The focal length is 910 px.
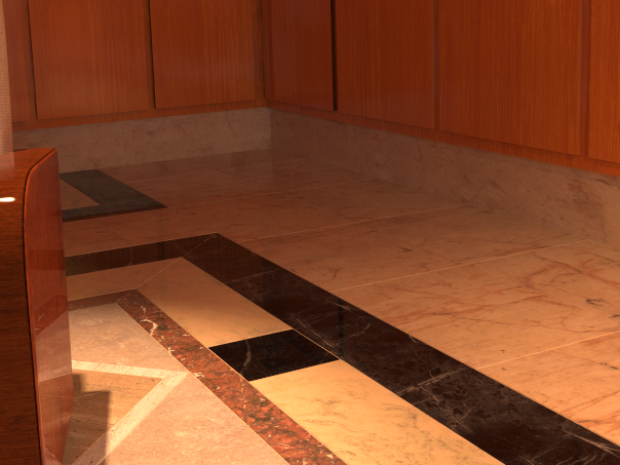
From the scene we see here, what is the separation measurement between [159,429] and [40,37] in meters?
3.06

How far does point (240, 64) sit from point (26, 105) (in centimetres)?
120

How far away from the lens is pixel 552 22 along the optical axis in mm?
3083

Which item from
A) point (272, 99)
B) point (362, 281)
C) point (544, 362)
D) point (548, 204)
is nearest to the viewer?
point (544, 362)

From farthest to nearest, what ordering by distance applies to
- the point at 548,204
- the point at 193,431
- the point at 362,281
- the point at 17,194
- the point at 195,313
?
the point at 548,204 → the point at 362,281 → the point at 195,313 → the point at 193,431 → the point at 17,194

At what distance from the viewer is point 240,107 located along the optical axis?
5.05m

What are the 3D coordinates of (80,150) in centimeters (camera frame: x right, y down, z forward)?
(-120, -43, 468)

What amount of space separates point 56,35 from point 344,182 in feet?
5.34

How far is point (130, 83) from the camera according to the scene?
15.4 feet

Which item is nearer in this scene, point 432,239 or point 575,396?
point 575,396

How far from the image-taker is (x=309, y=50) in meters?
4.56

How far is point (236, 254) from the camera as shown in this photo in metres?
3.10

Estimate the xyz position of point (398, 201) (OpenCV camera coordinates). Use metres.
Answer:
(0.37, -0.13, 3.80)

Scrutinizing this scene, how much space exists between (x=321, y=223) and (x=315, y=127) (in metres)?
1.35

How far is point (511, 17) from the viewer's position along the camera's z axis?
10.7ft

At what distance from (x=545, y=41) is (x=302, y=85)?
1.78 meters

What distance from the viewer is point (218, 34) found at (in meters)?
4.87

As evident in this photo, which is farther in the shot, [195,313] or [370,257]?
[370,257]

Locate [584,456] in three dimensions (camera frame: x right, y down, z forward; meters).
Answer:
(0.50, 0.41, 1.74)

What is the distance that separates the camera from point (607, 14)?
9.44 ft

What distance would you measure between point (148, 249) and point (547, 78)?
59.4 inches

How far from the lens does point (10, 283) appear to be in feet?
4.38

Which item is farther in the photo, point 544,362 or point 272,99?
point 272,99
